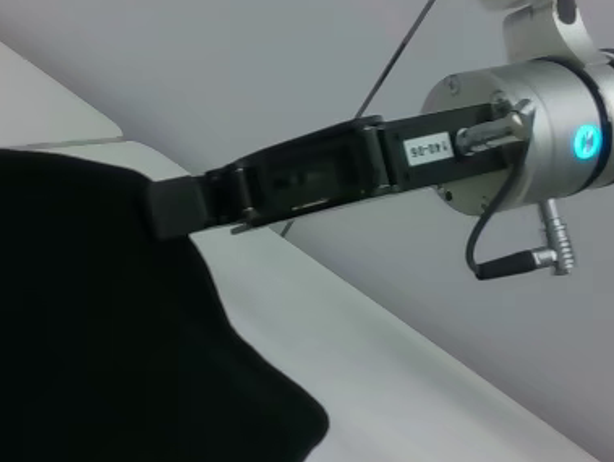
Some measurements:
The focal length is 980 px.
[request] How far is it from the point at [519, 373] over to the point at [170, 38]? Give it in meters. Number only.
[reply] 0.424
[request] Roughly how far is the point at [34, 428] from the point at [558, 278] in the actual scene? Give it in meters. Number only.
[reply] 0.581
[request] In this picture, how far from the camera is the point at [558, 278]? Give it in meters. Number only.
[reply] 0.848
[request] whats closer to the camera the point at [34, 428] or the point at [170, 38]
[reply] point at [34, 428]
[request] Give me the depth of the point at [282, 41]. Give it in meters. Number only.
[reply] 0.866
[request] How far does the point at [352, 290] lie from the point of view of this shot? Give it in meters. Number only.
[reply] 0.850
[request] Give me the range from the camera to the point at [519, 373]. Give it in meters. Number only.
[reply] 0.868
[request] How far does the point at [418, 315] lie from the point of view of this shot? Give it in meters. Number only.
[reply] 0.876
